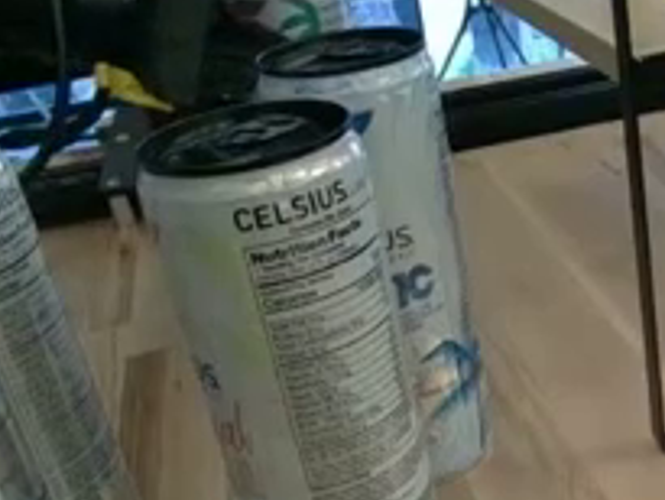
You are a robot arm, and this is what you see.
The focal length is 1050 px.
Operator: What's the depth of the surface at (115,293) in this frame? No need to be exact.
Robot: 63cm.
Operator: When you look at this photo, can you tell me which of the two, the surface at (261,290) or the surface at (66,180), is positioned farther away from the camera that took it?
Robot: The surface at (66,180).
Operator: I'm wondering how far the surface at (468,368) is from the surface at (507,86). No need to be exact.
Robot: 45cm.
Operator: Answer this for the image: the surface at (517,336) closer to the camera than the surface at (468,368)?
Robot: No.
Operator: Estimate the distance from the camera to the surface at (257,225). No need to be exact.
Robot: 26cm.
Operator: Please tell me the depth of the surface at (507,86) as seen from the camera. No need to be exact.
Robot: 79cm.
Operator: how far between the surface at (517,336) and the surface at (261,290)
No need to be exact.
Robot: 24cm.
